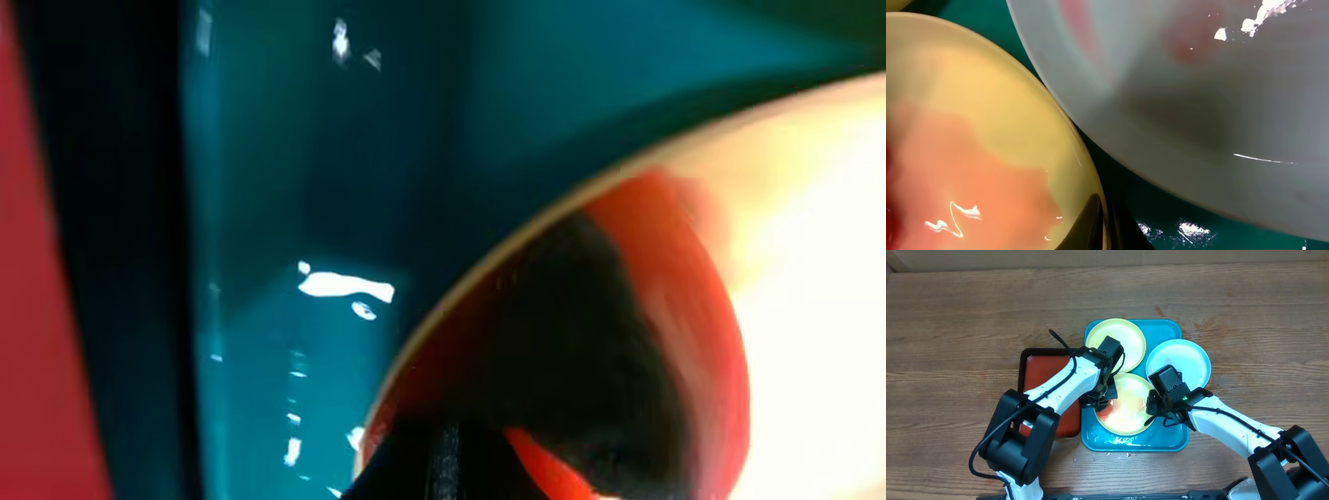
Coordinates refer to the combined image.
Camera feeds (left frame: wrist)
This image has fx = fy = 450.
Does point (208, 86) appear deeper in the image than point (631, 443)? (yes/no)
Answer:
No.
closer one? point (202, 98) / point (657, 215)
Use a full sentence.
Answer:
Looking at point (202, 98) and point (657, 215), the camera sits closer to point (202, 98).
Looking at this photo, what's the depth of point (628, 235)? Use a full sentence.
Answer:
The estimated depth of point (628, 235) from the camera is 9.8 centimeters.
